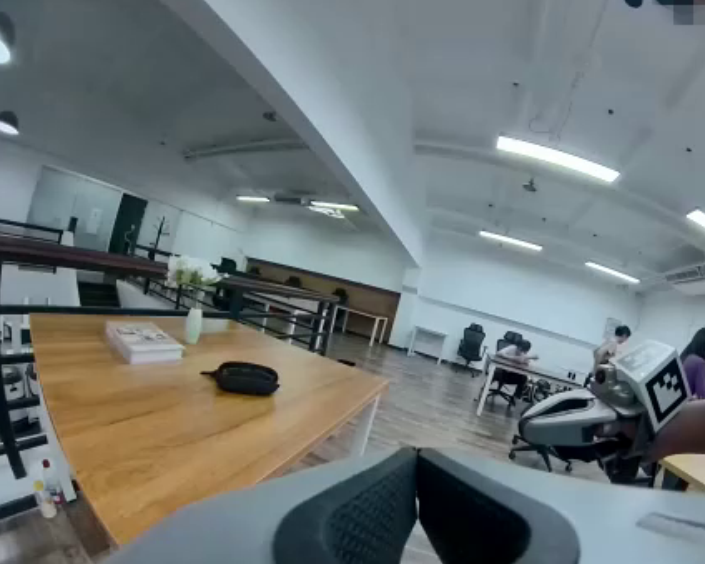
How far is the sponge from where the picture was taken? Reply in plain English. I can't tell, because I don't see any sponge.
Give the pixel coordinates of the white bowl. I'd need a view that shows the white bowl, and this one doesn't.
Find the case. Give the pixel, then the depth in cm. (243, 378), 63 centimetres
